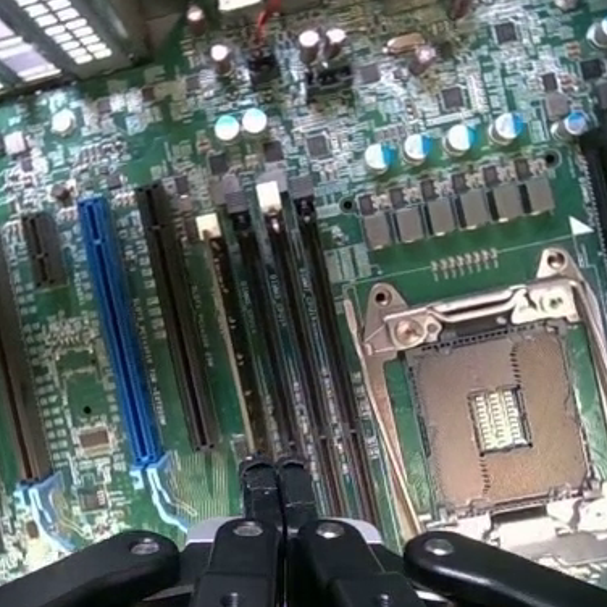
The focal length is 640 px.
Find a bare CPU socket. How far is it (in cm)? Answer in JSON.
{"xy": [501, 409], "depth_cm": 20.5}
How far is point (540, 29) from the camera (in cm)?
20.3
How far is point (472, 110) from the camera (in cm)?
20.5
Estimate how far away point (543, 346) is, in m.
0.20
